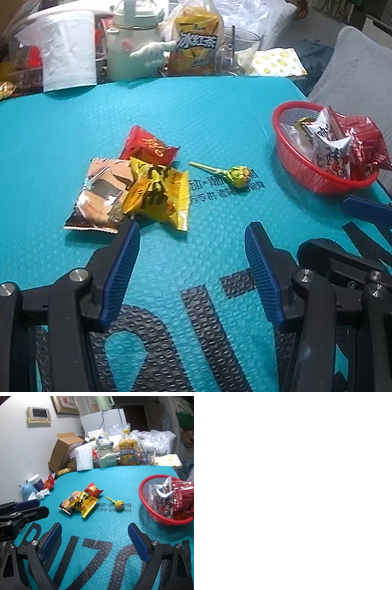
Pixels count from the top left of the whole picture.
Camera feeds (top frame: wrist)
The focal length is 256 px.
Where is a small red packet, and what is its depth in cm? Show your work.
Location: (149, 146)
Edge pixels: (125, 140), (172, 161)
Span in the image = √((172 − 125)² + (161 − 140)²) = 51 px
Actual span ≈ 6.2 cm
Depth = focal length × actual span ÷ span in the image = 256 × 6.2 ÷ 51 = 31.1 cm
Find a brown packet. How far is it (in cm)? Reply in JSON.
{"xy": [100, 200], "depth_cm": 24.0}
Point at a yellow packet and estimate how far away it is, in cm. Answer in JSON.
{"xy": [160, 194], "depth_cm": 24.1}
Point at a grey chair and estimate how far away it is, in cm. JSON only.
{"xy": [386, 96], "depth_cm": 53.5}
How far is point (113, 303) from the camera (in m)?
0.07
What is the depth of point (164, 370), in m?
0.15
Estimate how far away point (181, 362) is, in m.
0.16
